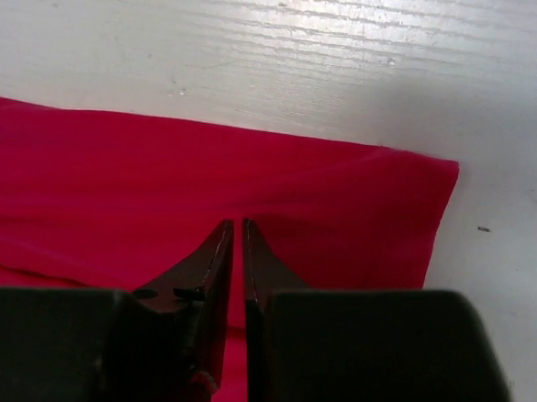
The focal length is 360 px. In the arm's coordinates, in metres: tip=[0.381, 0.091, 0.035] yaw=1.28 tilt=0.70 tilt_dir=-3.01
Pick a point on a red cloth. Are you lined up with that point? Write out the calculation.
Red cloth: pixel (82, 197)
Spot straight below the gripper: (252, 215)
Gap right in the picture: about -0.098 m
Gap up in the picture: about -0.001 m
Picture right, in the arm's axes = (cos(yaw), sin(yaw)) = (cos(1.28), sin(1.28)) = (0.287, 0.958)
Picture up, in the arm's axes = (-sin(yaw), cos(yaw)) = (-0.958, 0.287)
Move = gap right * picture right + gap up * picture up = -0.098 * (0.287, 0.958) + (-0.001) * (-0.958, 0.287) = (-0.027, -0.094) m
Goal = tip + move = (0.381, 0.091) + (-0.027, -0.094) = (0.354, -0.003) m
Length of the move = sqrt((-0.027)^2 + (-0.094)^2) = 0.098 m
Lined up (within 0.02 m)? 0.098 >= 0.02, so no
